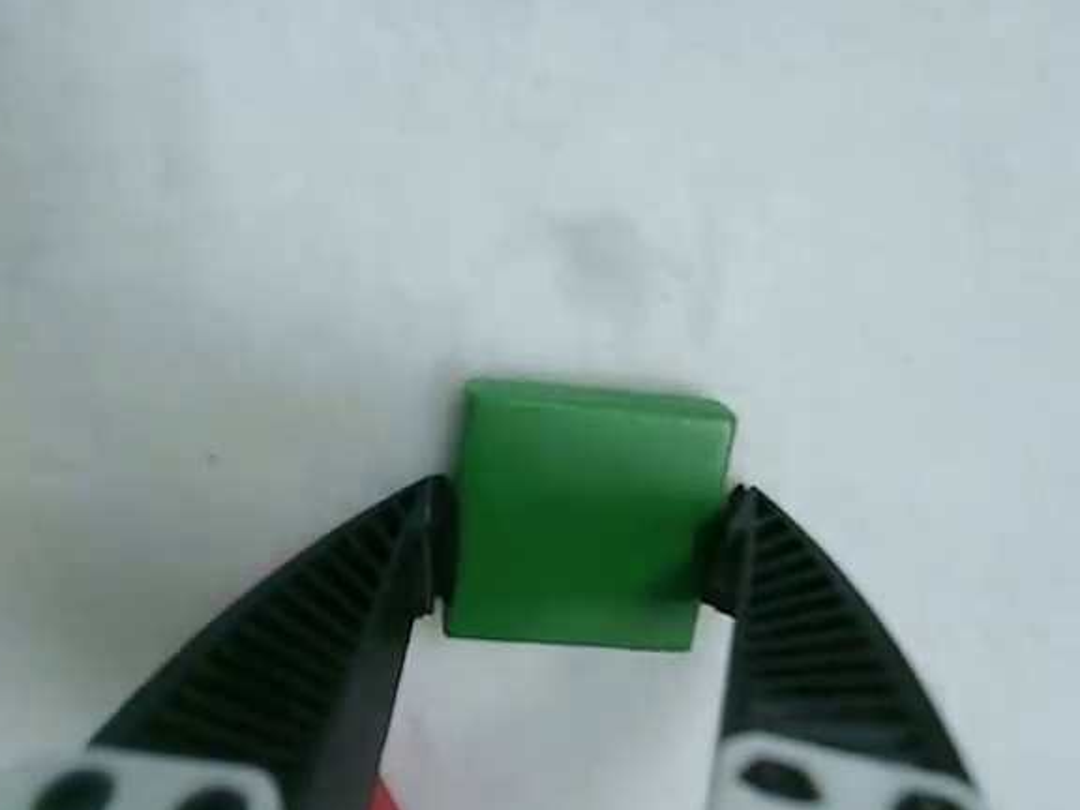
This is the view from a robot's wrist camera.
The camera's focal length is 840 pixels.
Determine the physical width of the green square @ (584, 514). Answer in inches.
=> 1.4
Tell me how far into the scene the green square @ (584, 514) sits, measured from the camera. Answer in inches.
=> 4.3
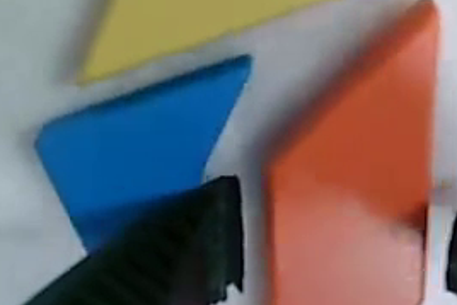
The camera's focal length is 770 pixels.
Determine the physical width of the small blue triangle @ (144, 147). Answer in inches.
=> 0.6
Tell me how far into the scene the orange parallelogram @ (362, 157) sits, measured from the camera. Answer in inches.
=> 4.3
